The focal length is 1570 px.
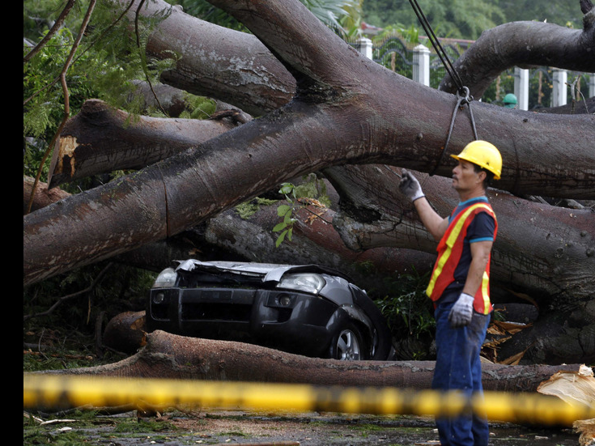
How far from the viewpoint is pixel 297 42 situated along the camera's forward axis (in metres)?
10.2

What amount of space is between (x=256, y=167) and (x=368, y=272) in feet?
15.8

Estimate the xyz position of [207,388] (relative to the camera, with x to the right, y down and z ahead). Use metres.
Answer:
(-0.55, 1.01, 9.58)

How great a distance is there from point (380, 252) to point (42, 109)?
5.57 meters

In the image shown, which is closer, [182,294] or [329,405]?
[329,405]

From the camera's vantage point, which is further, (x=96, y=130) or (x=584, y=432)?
(x=96, y=130)

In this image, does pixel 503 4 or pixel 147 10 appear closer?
pixel 147 10

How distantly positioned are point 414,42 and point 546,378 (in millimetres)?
31726

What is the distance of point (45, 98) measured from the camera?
1017 cm

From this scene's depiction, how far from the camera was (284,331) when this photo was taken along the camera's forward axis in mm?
11684

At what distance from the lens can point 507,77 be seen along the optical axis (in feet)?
136

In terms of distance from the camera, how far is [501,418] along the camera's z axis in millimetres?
9548

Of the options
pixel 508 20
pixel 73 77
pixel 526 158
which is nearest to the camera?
pixel 526 158

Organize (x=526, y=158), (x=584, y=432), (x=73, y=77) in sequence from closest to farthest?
(x=584, y=432) → (x=526, y=158) → (x=73, y=77)

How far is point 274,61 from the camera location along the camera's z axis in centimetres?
1280

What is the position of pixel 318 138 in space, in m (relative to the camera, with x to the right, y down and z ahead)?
(0.14, -0.57, 10.55)

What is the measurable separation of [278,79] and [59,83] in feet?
6.90

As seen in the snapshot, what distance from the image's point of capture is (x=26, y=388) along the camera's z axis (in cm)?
902

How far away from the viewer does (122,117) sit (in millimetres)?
13030

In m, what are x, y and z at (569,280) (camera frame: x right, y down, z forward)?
(2.23, 0.47, 12.84)

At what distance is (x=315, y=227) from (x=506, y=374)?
17.7ft

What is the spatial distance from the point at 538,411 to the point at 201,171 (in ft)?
8.51

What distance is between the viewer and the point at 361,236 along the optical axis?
12.3m
